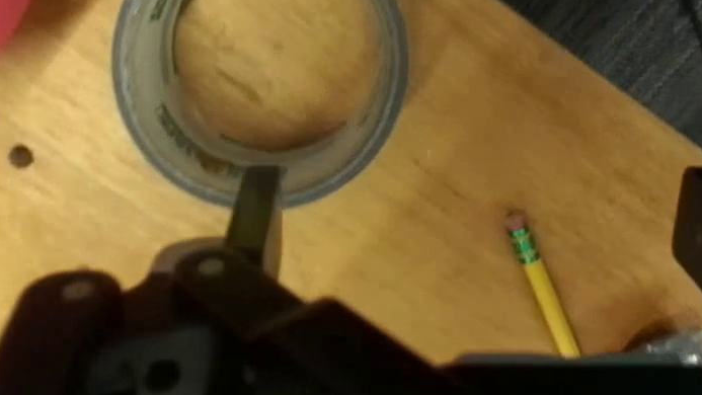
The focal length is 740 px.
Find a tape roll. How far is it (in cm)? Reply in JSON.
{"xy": [197, 157], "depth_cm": 24.3}
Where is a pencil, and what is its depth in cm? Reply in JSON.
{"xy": [516, 220], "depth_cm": 27.7}
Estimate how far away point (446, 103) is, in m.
0.275
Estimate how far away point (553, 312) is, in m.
0.280
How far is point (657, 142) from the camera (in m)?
0.275
